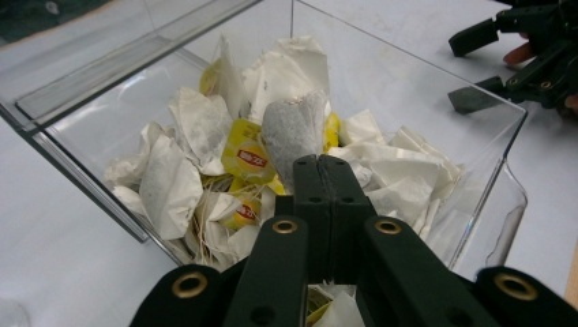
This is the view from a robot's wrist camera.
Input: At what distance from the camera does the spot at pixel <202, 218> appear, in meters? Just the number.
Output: 0.142
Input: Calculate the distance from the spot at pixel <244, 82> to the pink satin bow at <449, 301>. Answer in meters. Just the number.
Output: Not in frame
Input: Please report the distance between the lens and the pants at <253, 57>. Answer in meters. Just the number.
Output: Not in this picture
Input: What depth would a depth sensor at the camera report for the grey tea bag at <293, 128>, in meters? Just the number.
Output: 0.120
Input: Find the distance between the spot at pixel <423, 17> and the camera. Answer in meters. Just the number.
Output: 0.363
